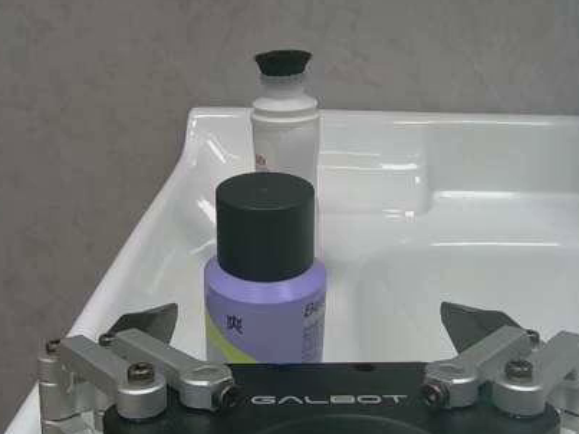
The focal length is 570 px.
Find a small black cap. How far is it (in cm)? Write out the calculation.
Location: (283, 63)
Edge pixels: (256, 62), (306, 62)
Span in the image = 306 − 256 = 50 px
Actual span ≈ 2.8 cm
Depth = focal length × actual span / span in the image = 570 × 2.8 / 50 = 31.9 cm
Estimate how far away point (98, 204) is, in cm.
57.9
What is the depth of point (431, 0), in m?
0.492
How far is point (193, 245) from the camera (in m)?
0.399
